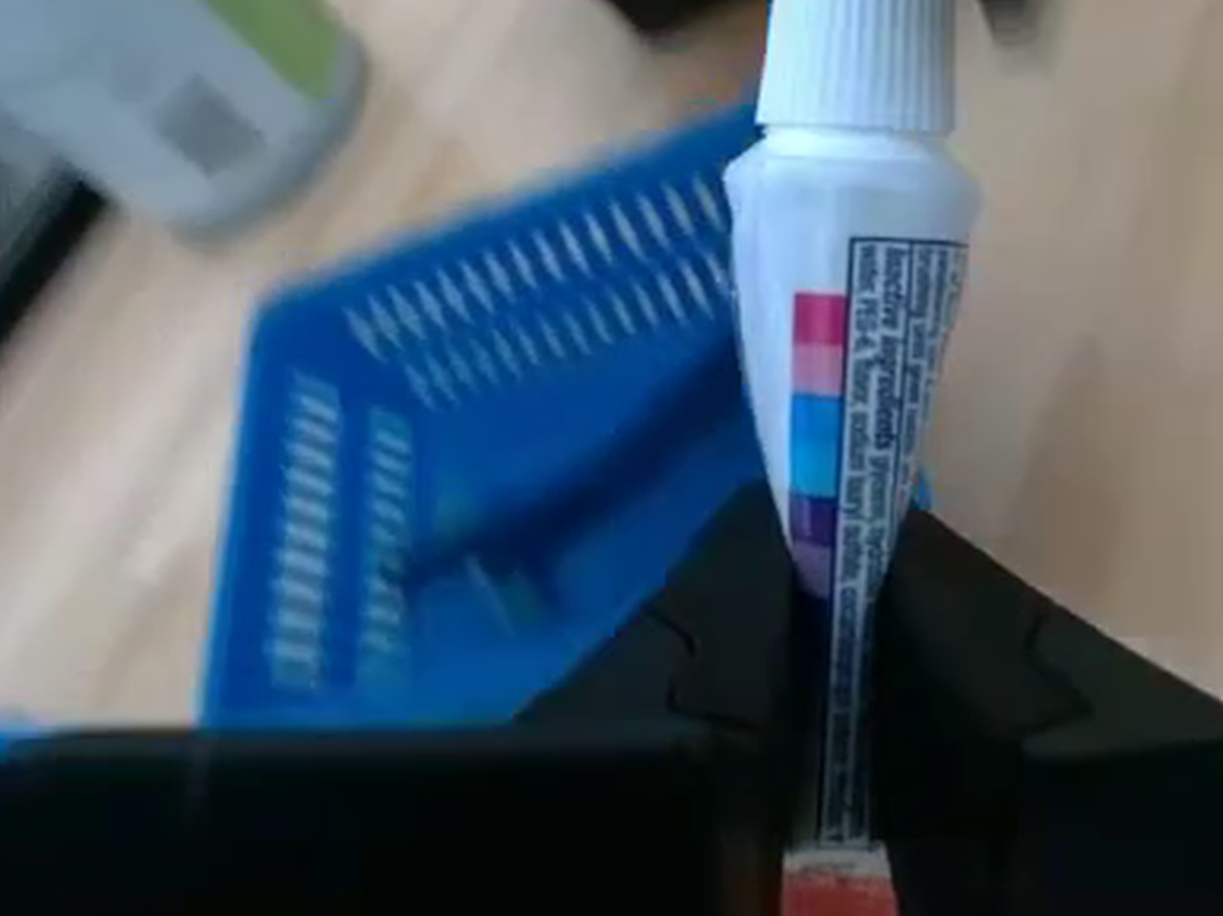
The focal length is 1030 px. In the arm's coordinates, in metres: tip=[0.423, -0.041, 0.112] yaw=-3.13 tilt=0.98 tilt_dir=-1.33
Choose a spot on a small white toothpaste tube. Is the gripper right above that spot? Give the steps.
Small white toothpaste tube: pixel (853, 191)
Spot straight below the gripper: (819, 534)
Offset right in the picture: about 0.014 m
Offset up in the picture: about 0.012 m
Picture right, in the arm's axes = (cos(yaw), sin(yaw)) = (cos(-3.13), sin(-3.13)) = (-1.000, -0.012)
Picture up, in the arm's axes = (-sin(yaw), cos(yaw)) = (0.012, -1.000)
Move = offset right * picture right + offset up * picture up = 0.014 * (-1.000, -0.012) + 0.012 * (0.012, -1.000) = (-0.014, -0.012) m
Target = tip + move = (0.423, -0.041) + (-0.014, -0.012) = (0.409, -0.053) m
Distance to move = sqrt((-0.014)^2 + (-0.012)^2) = 0.018 m
Lined up (within 0.02 m)? 0.018 < 0.02, so yes
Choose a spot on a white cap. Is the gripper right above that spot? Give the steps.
White cap: pixel (860, 42)
Spot straight below the gripper: (819, 534)
Offset right in the picture: about 0.016 m
Offset up in the picture: about 0.023 m
Picture right, in the arm's axes = (cos(yaw), sin(yaw)) = (cos(-3.13), sin(-3.13)) = (-1.000, -0.012)
Picture up, in the arm's axes = (-sin(yaw), cos(yaw)) = (0.012, -1.000)
Move = offset right * picture right + offset up * picture up = 0.016 * (-1.000, -0.012) + 0.023 * (0.012, -1.000) = (-0.016, -0.023) m
Target = tip + move = (0.423, -0.041) + (-0.016, -0.023) = (0.407, -0.064) m
Distance to move = sqrt((-0.016)^2 + (-0.023)^2) = 0.028 m
Lined up (within 0.02 m)? 0.028 >= 0.02, so no
